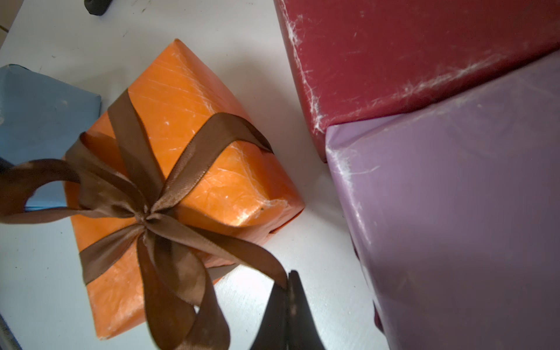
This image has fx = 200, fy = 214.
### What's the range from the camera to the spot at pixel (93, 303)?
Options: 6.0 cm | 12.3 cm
12.3 cm

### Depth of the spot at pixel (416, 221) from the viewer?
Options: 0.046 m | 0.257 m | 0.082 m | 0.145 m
0.082 m

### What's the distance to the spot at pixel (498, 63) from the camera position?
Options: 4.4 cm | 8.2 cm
8.2 cm

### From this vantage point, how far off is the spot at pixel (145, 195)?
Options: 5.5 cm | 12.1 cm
12.1 cm

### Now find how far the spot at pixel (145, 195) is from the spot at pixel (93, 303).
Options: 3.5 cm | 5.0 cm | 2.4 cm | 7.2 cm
7.2 cm

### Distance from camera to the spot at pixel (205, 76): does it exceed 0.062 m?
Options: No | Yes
Yes

